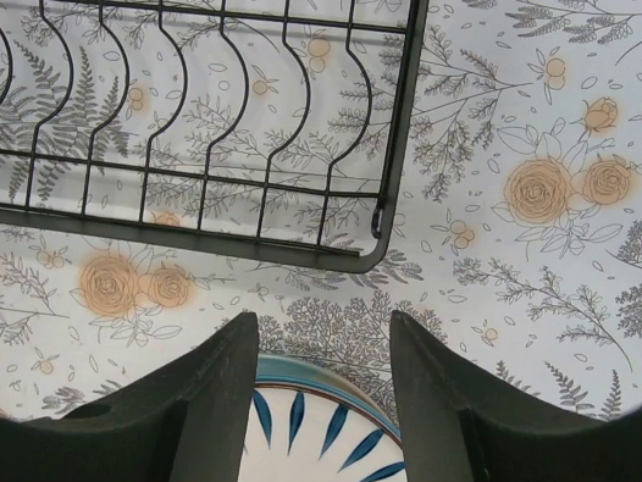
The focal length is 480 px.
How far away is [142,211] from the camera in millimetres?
293

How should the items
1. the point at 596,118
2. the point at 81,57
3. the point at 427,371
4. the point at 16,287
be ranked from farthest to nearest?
1. the point at 16,287
2. the point at 81,57
3. the point at 596,118
4. the point at 427,371

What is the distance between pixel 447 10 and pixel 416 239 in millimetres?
135

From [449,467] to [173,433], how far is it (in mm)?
43

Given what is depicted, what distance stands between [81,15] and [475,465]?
336 mm

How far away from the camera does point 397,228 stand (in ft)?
0.98

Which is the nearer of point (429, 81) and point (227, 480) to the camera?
point (227, 480)

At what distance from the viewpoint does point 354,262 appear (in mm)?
257

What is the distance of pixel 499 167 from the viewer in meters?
0.29

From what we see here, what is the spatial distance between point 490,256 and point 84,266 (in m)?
0.26

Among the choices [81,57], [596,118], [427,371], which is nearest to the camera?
[427,371]

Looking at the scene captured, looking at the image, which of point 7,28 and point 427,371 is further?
point 7,28

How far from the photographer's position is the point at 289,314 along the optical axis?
0.31 meters

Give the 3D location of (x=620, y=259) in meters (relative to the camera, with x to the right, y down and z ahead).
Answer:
(0.184, 0.011, 0.289)

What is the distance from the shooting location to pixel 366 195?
0.29 metres

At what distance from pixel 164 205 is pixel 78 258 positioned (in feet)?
0.23

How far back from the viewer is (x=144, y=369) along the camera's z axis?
0.32 m

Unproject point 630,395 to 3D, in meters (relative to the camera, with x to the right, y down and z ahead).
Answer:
(0.199, 0.099, 0.298)

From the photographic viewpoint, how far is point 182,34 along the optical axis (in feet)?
0.97

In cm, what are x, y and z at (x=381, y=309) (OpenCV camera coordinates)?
(3.9, 4.4, 30.5)

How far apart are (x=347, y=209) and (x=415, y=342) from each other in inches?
7.59

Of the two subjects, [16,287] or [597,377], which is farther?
[16,287]

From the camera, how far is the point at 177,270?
0.31m
